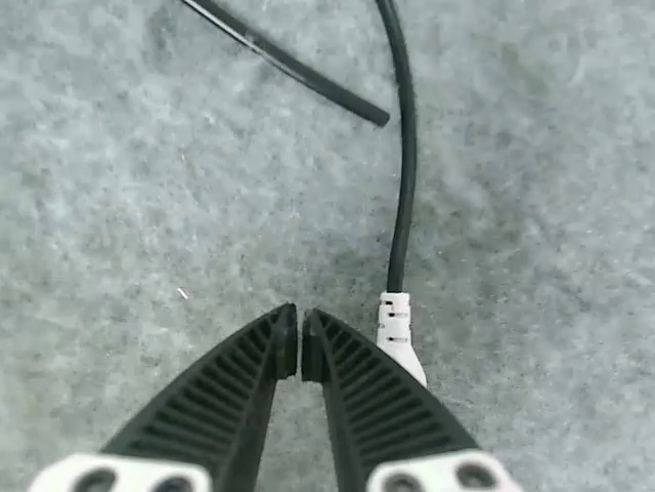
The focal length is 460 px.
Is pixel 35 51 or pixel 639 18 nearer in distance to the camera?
pixel 35 51

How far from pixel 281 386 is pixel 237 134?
0.08 meters

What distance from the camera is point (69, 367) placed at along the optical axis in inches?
5.42

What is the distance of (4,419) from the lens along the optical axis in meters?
0.14

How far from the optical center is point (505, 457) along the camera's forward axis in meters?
0.16

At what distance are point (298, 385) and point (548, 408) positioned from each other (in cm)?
9.1

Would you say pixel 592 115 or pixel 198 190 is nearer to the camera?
pixel 198 190

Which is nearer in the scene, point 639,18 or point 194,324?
point 194,324

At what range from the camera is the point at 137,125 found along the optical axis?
0.459ft

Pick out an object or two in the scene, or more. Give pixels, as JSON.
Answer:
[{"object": "white cord sleeve", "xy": [396, 321]}]

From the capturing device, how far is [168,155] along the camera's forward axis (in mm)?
142

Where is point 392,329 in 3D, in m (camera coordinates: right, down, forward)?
(0.017, 0.026, 0.147)

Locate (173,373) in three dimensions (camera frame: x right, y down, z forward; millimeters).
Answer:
(-51, 39, 143)

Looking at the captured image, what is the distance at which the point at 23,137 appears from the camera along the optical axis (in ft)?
0.44

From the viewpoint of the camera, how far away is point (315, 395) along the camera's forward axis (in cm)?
15.1

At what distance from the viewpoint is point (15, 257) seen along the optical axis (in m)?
0.14

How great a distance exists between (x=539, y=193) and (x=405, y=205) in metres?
0.05

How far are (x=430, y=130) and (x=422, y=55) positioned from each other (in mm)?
25
